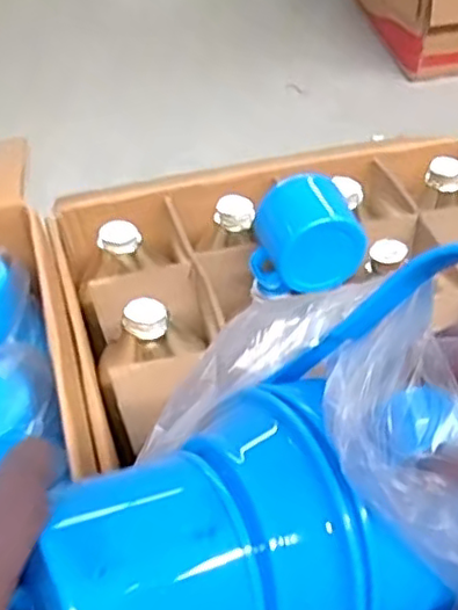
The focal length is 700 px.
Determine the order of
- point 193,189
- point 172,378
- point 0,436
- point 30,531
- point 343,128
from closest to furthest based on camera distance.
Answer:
point 30,531 < point 0,436 < point 172,378 < point 193,189 < point 343,128

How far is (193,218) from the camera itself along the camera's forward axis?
949mm

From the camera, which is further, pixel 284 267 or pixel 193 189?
pixel 193 189

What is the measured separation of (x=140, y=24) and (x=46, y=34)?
0.754 feet

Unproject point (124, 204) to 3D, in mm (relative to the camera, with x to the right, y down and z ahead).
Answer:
(-128, -121, 940)

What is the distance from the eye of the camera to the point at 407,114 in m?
1.803

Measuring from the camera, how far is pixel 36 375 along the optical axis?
0.654 metres

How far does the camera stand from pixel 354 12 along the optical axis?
2.060 metres

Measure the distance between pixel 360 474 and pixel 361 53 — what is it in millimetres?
1838

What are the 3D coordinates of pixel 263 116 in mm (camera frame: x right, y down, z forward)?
(91, -439, 1764)

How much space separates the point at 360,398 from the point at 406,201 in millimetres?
704

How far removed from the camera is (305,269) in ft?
2.531

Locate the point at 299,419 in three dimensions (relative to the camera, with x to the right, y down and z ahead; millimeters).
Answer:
(32, 52, 312)

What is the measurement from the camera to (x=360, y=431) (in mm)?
274

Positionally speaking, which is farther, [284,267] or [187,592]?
[284,267]

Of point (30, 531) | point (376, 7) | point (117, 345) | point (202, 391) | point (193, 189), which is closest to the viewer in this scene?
point (30, 531)

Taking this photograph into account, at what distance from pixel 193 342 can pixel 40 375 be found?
218 millimetres

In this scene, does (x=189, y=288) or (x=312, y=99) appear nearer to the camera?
(x=189, y=288)

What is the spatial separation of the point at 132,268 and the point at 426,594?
25.30 inches

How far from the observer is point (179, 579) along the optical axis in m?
0.297

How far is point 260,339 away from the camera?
352mm

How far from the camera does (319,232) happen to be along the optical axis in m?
0.754

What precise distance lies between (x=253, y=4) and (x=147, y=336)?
4.790 feet
